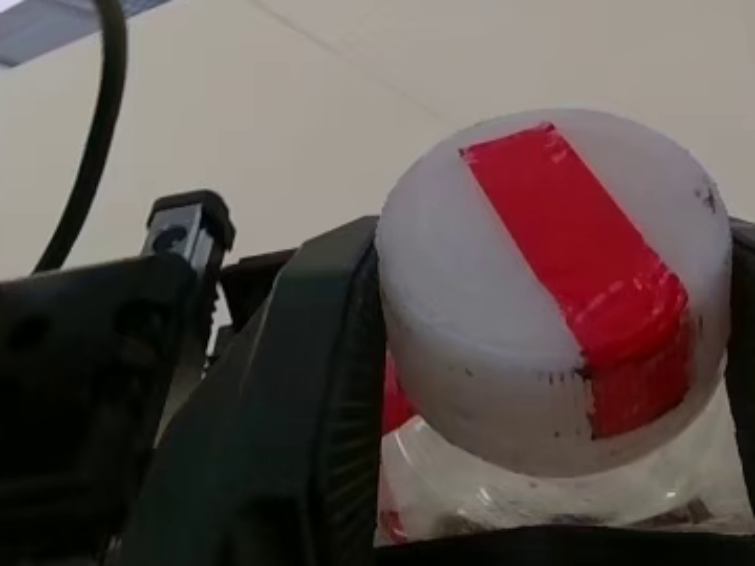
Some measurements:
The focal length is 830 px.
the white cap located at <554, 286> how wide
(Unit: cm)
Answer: 3.4cm
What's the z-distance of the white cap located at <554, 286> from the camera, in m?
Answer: 0.078m
